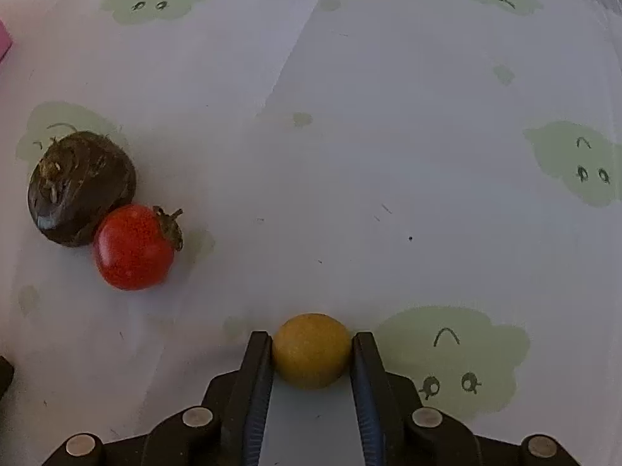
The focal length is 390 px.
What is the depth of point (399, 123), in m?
0.15
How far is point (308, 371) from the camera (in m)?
0.11
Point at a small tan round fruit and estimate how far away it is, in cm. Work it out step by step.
Location: (311, 352)
Edge pixels: (312, 313), (312, 389)
Size in the image = 389 - 313 = 76 px
Physical size: about 2.3 cm
Depth = focal length * physical size / size in the image = 390 * 2.3 / 76 = 11.8 cm
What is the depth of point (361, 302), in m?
0.13
